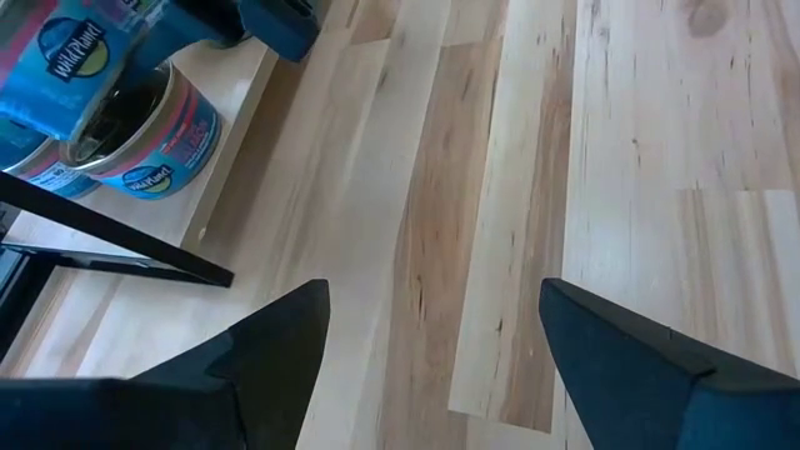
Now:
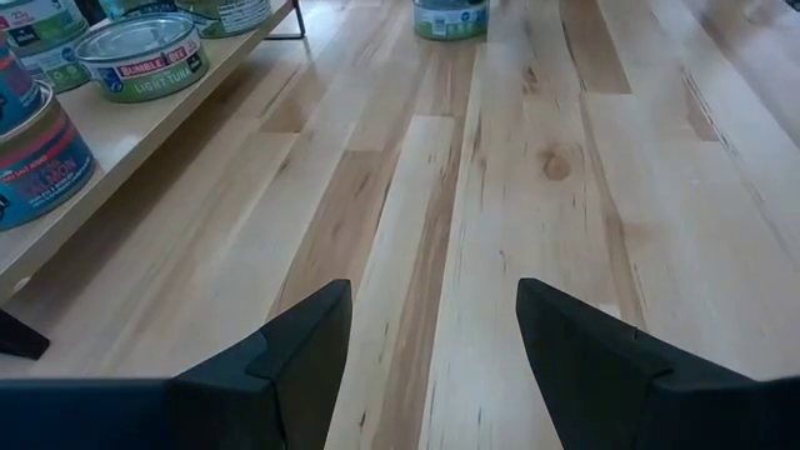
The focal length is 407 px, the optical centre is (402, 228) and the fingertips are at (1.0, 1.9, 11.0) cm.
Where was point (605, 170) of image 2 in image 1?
[782, 7]
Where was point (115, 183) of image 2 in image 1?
[243, 128]
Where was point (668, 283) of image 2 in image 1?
out of view
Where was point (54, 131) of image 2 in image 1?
[183, 99]
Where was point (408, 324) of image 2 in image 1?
[534, 231]
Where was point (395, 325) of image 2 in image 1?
[521, 233]
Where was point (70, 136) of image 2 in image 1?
[195, 99]
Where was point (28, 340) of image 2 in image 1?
[218, 276]
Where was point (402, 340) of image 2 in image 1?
[530, 248]
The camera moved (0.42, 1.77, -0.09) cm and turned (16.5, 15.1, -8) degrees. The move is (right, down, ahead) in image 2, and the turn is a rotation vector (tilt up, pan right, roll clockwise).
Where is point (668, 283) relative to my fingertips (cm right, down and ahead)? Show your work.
Match in image 1: out of view, so can't triangulate
Depth ≈ 20.4 cm
Right of the camera ≈ 13.5 cm
Down from the camera ≈ 2.8 cm
Offset = (right, down, depth) − fingertips = (13.5, 2.8, 20.4) − (1.0, 1.9, 11.0) = (12.5, 0.9, 9.4) cm
Would closing now pinch that exact spot? no
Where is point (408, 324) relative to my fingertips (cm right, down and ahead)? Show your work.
Match in image 1: (534, 231)
Lens distortion: small
Corrected for the turn = (534, 231) rotated by (-16.5, -15.1, 8) degrees = (416, 360)
Shift in y = 360 − 324 = 36 px
Pixels from centre = 360 − 228 = 132 px
Depth = (focal length × move down − pixels from centre × move ahead) ÷ shift = (407 × 1.77 − 132 × (-0.09)) ÷ 36 = (720.39 − (-11.88)) ÷ 36 = 732.27 ÷ 36 = 20.3 cm
Right of the camera = (x − centre x) × depth ÷ focal length = (408 − 402) × 20.3 ÷ 407 = 0.3 cm
Down from the camera = (y − centre y) × depth ÷ focal length = (324 − 228) × 20.3 ÷ 407 = 4.8 cm
Offset = (right, down, depth) − fingertips = (0.3, 4.8, 20.3) − (1.0, 1.9, 11.0) = (-0.7, 2.9, 9.3) cm
Would closing now pinch that exact spot? no
